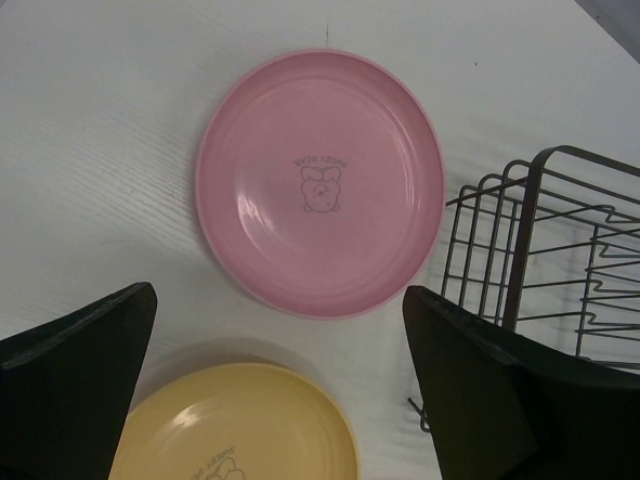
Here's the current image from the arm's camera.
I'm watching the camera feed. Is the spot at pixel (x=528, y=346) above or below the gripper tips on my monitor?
below
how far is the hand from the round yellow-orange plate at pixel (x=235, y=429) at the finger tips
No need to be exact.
8 inches
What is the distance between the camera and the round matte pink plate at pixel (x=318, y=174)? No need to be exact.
13 inches
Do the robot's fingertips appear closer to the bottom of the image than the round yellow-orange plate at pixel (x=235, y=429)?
no
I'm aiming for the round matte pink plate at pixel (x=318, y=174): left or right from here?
right
